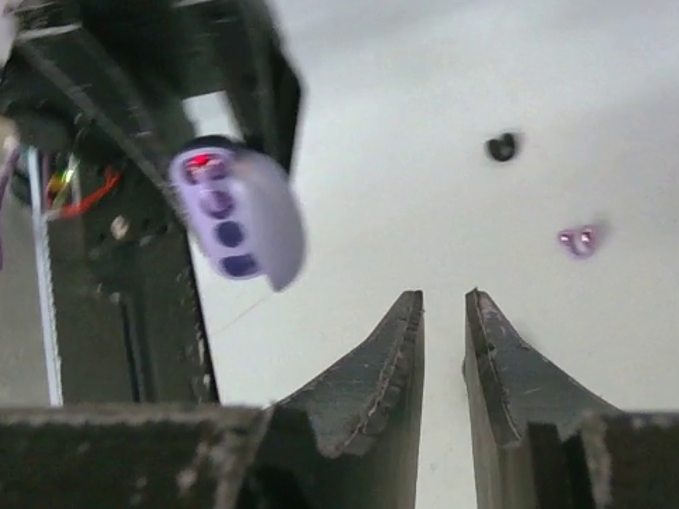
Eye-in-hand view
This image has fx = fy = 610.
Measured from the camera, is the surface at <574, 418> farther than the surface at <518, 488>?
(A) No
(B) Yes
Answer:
(B) Yes
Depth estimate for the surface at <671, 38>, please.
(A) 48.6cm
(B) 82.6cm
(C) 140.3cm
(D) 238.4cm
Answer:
(A) 48.6cm
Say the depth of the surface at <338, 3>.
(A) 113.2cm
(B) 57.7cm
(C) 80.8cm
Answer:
(B) 57.7cm
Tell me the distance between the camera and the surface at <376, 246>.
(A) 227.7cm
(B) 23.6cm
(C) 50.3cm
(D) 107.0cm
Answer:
(C) 50.3cm
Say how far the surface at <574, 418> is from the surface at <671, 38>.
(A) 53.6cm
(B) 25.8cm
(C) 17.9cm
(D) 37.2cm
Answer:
(A) 53.6cm
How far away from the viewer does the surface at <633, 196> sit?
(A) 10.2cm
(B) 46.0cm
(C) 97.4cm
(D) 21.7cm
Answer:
(B) 46.0cm
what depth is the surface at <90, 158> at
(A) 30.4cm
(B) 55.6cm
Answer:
(B) 55.6cm
